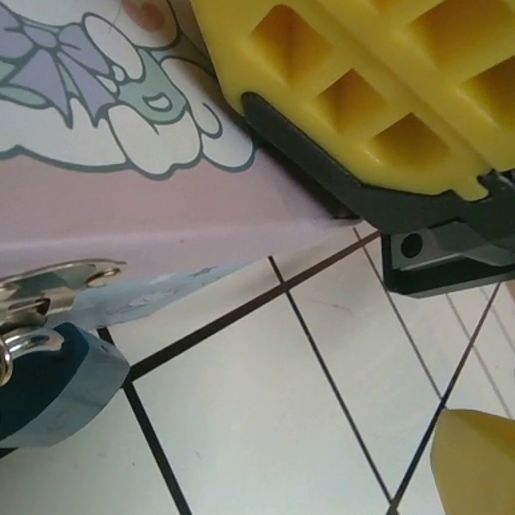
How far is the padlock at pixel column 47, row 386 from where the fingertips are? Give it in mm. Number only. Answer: 29
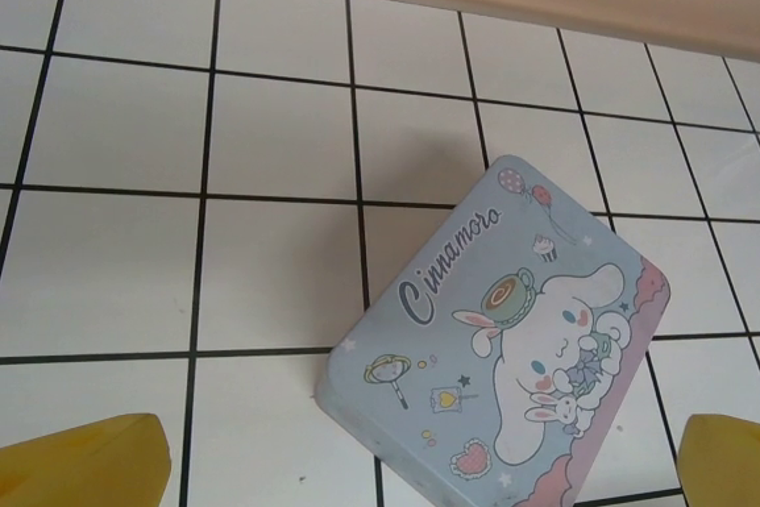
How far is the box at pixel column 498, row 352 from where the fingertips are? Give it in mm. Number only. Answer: 166
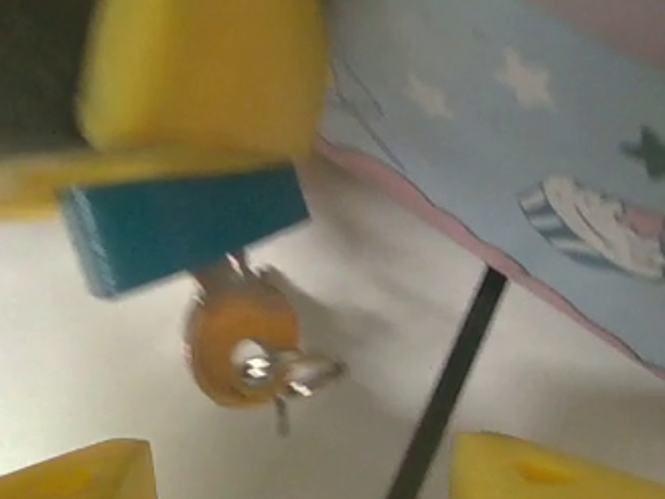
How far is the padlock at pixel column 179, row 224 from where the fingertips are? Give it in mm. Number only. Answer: 36
